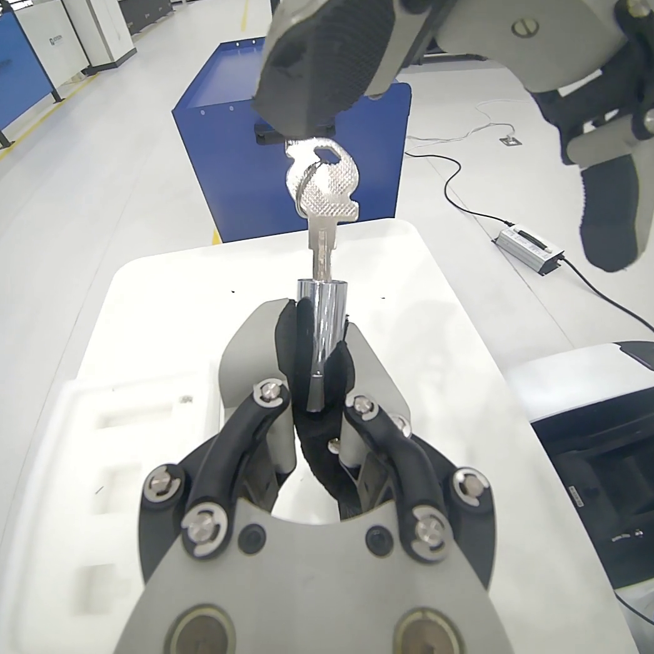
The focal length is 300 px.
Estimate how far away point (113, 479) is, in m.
0.316
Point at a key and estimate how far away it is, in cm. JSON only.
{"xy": [319, 187], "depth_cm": 11.3}
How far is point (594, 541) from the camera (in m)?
0.527
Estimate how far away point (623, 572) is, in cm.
44.8
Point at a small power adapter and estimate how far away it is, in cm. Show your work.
Location: (542, 256)
Endpoints: (502, 230), (557, 266)
Apparent size = √((557 − 502)² + (266 − 230)²) = 66 px
Actual size ≈ 28.5 cm
Distance from the camera = focal length × actual size ÷ apparent size = 300 × 28.5 ÷ 66 = 129.5 cm
